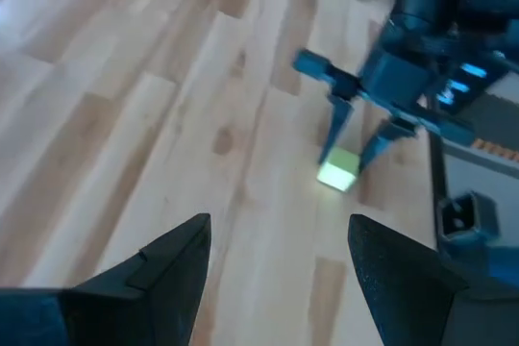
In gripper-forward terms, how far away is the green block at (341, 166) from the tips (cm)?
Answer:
20.3 centimetres
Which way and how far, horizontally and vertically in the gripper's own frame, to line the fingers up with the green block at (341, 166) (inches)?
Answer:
Right: 2.9 inches / down: 1.7 inches
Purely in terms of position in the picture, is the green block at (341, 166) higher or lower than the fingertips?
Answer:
Higher
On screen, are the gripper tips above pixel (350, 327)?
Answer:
Yes
